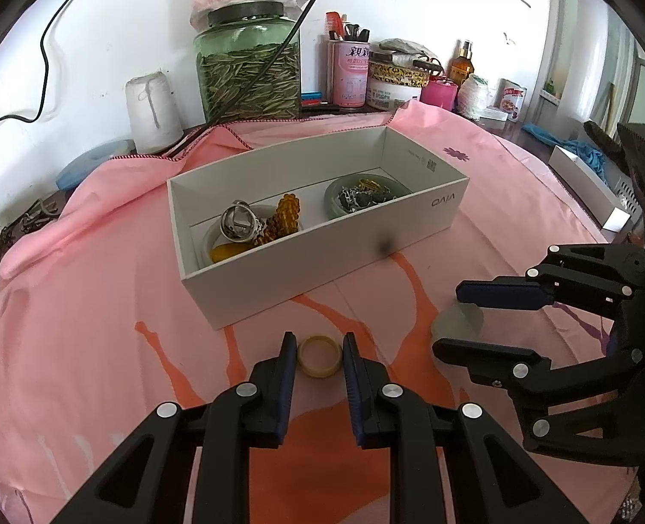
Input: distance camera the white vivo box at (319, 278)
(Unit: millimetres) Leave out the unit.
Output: 146
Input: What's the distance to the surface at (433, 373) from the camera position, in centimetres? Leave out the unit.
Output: 11.8
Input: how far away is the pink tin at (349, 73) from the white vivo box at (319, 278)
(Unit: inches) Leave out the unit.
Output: 13.9
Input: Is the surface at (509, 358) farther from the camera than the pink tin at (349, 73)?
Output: No
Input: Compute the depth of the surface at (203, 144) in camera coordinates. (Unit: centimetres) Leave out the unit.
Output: 23.2
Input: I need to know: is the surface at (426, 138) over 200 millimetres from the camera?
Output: Yes
